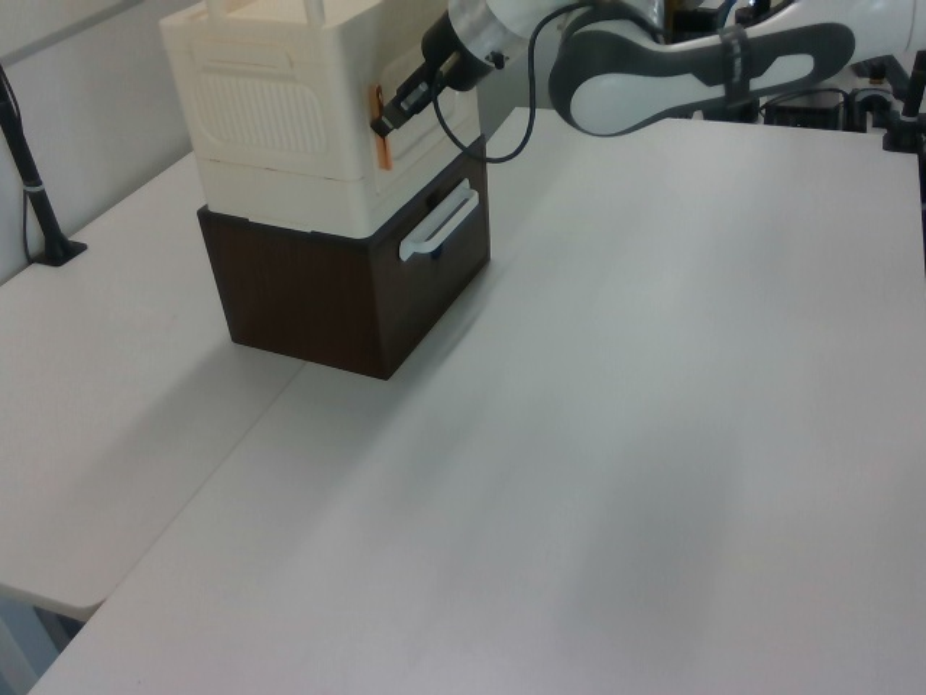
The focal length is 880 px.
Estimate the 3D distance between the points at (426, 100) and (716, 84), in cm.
32.2
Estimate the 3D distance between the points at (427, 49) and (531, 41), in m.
0.111
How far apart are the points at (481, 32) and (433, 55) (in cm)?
7.0
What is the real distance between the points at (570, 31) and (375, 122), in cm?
28.1
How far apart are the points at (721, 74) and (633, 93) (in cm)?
7.6
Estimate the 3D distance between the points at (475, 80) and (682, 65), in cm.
23.5
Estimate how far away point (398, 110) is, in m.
0.931
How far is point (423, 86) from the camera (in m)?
0.925
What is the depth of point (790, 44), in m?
0.746
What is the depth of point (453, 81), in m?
0.911
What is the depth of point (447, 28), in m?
0.883
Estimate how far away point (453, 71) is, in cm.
90.0
